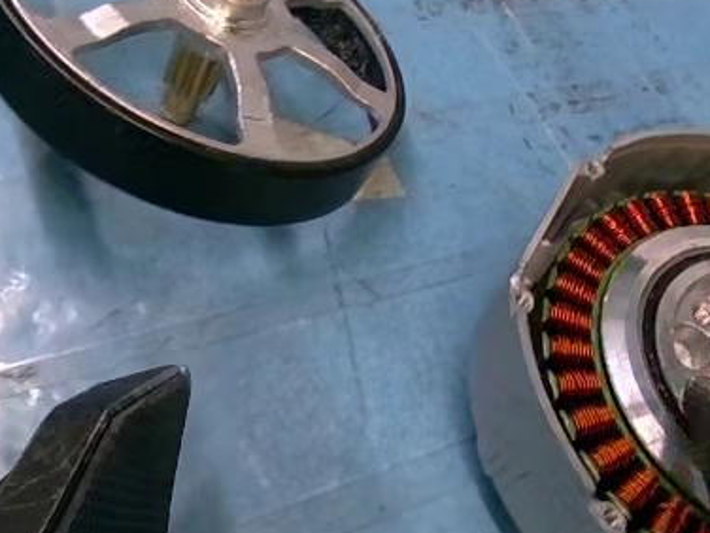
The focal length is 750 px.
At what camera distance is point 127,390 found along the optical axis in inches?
3.35

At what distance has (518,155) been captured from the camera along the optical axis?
177 mm

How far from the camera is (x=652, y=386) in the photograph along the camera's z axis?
0.113 m

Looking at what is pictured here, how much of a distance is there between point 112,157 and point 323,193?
1.44 inches

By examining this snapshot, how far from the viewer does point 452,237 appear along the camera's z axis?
0.520 ft

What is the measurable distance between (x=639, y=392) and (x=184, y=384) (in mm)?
67

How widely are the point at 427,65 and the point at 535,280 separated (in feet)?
0.276

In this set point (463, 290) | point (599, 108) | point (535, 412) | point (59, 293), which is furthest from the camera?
point (599, 108)

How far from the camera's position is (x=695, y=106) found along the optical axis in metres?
0.204

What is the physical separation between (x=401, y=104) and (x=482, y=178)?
0.028 m

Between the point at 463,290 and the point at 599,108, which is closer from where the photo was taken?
the point at 463,290

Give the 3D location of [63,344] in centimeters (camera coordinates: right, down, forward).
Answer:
(-4.9, 1.3, 12.5)

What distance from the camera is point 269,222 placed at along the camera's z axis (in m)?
0.131

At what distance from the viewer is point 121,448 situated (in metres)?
0.075

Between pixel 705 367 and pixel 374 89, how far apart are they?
3.18 inches

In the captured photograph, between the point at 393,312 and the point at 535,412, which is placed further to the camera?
the point at 393,312

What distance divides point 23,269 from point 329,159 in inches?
2.26

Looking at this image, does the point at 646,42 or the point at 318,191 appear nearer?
the point at 318,191

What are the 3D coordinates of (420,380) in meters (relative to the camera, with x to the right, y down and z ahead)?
(0.012, 0.021, 0.136)

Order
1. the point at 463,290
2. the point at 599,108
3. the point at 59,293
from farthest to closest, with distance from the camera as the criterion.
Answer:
the point at 599,108 → the point at 463,290 → the point at 59,293

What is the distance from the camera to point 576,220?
0.135 meters

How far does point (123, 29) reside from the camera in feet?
0.405

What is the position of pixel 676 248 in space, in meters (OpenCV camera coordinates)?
(0.056, -0.003, 0.130)
